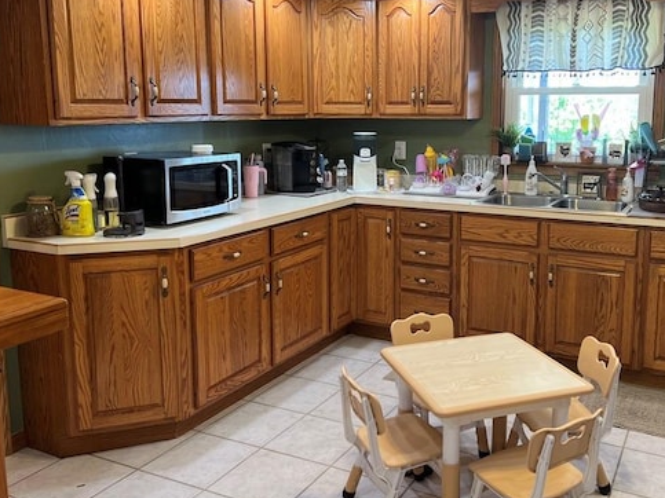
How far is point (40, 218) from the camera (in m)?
2.58
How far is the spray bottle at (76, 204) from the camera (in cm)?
256.8
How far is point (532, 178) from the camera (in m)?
3.87
